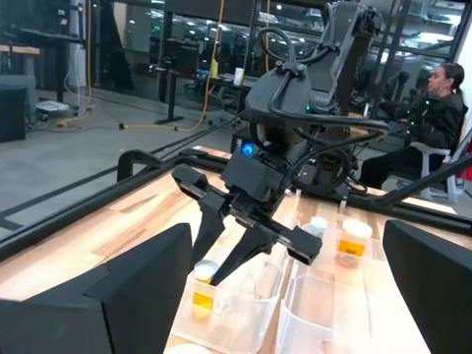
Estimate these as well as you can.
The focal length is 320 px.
### Lateral offset direction of the white cap located at 355,226 relative to the TCP: left or right?
right

